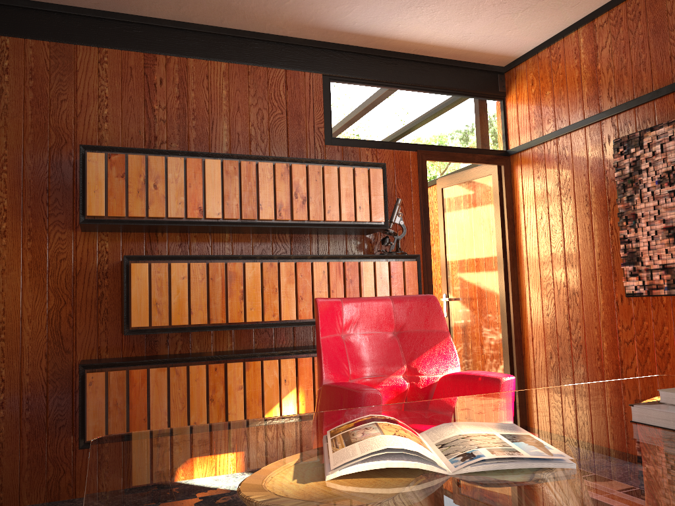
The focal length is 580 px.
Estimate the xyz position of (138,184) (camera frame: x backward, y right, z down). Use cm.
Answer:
(-290, -99, -34)

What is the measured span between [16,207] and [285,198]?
137cm

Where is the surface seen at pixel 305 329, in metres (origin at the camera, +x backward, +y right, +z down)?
(-3.47, -0.19, 0.46)

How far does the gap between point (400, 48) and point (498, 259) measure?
1.61 meters

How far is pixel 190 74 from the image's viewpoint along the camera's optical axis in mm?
3369

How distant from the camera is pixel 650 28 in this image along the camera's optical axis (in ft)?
10.1

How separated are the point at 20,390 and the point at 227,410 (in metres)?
1.02

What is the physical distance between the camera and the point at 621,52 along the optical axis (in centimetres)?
325

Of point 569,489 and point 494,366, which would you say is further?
point 494,366

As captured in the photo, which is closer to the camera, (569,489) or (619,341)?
(569,489)

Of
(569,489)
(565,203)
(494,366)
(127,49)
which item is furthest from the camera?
(494,366)

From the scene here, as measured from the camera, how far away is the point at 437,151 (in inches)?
155

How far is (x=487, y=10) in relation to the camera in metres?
3.36

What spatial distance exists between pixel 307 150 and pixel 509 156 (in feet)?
4.97

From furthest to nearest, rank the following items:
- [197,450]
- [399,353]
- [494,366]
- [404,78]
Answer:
[494,366]
[404,78]
[399,353]
[197,450]

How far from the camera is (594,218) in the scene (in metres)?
3.43

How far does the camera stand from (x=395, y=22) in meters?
3.46

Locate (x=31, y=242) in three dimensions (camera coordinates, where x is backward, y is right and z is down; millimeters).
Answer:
(-2984, -1563, -56)

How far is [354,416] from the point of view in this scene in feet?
4.94

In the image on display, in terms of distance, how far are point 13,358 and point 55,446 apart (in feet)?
1.61

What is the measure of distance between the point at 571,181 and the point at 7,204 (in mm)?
3184

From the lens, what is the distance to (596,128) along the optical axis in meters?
3.42

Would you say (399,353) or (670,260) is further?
(670,260)
